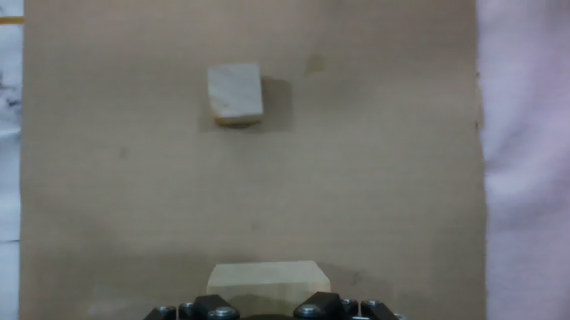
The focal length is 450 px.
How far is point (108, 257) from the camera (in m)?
0.281
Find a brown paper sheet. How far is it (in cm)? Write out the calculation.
Location: (164, 195)
Endpoints: (22, 178), (481, 178)
Apparent span = 481 - 22 = 459 px
Actual span ≈ 29.0 cm
Distance from the camera = focal length × actual span / apparent span = 450 × 29.0 / 459 = 28.4 cm
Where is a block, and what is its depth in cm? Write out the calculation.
Location: (233, 78)
Endpoints: (208, 96), (261, 92)
Apparent span = √((261 - 208)² + (96 - 92)²) = 53 px
Actual span ≈ 3.0 cm
Distance from the camera = focal length × actual span / apparent span = 450 × 3.0 / 53 = 25.5 cm
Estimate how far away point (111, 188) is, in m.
0.282
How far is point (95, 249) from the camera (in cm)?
28.1
